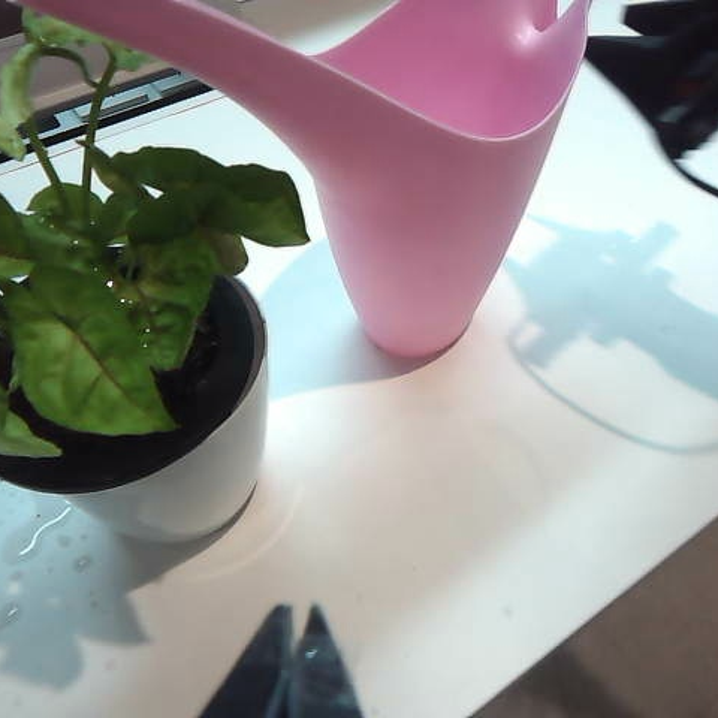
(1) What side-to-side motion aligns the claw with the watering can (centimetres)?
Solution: right: 2.9 cm
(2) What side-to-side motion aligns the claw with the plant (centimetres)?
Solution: left: 7.8 cm
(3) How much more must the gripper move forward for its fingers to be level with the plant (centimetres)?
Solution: around 13.3 cm
